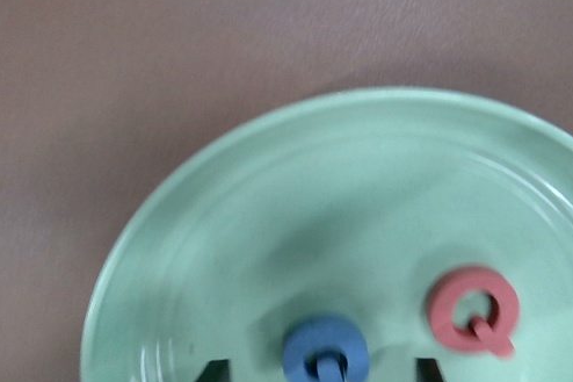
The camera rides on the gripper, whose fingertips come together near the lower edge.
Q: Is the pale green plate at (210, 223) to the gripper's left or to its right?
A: left
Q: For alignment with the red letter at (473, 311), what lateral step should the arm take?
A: 5.6 cm right
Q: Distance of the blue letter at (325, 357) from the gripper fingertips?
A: 0.9 cm
